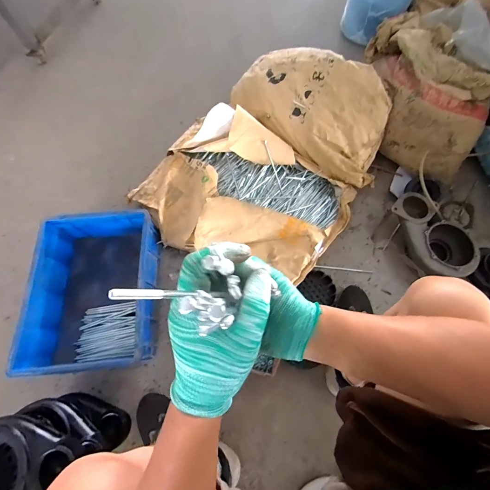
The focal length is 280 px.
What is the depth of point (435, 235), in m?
0.810
